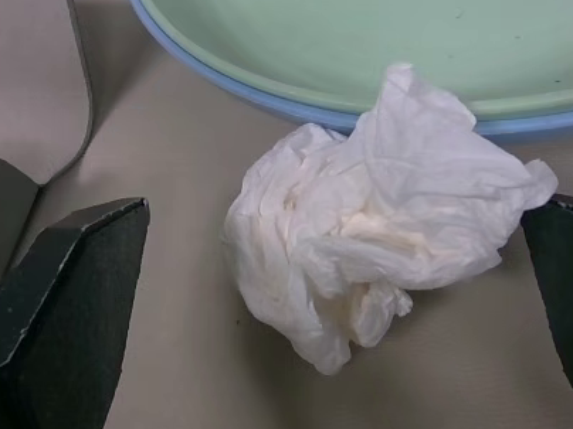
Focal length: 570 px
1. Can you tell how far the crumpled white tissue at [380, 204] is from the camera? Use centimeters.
9.1
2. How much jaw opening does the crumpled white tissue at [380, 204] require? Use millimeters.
34
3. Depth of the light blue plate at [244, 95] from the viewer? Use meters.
0.115
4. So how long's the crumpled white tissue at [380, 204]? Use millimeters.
51
